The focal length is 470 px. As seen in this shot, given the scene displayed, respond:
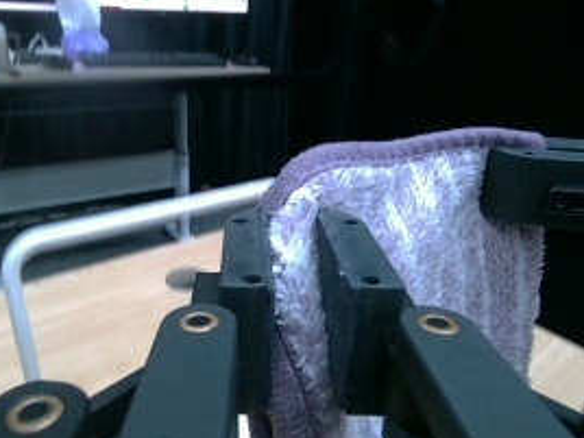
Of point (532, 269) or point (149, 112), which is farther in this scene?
point (149, 112)

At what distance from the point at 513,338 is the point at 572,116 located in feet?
3.903

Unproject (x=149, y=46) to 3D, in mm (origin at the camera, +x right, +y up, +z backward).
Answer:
(-613, 736, -1973)

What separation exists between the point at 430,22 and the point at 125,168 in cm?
116.3

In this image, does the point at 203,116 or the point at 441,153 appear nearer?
the point at 441,153

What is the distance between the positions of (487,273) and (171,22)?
2.122 meters

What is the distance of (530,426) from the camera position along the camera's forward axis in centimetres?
5.1

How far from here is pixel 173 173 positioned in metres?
1.883

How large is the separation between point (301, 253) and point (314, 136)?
152.8 cm

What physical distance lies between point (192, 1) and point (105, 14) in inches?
16.16

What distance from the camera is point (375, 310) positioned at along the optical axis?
0.245 feet

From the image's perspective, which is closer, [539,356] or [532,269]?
[532,269]

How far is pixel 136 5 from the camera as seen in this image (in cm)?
154.6

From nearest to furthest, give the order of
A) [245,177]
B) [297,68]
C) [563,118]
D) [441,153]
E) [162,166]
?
1. [441,153]
2. [563,118]
3. [297,68]
4. [162,166]
5. [245,177]

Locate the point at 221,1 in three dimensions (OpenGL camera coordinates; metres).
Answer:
(-0.259, 0.788, -1.694)

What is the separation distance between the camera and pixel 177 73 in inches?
50.28

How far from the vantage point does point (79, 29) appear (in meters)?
1.404

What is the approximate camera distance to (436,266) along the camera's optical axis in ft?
0.428

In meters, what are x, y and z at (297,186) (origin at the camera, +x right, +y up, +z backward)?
(0.001, 0.007, -0.110)

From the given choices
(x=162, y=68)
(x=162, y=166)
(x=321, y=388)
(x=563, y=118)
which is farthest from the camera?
(x=162, y=166)

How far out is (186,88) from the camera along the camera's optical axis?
1228mm

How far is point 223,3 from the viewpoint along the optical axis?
170.5 centimetres

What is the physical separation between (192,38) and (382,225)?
2195 millimetres
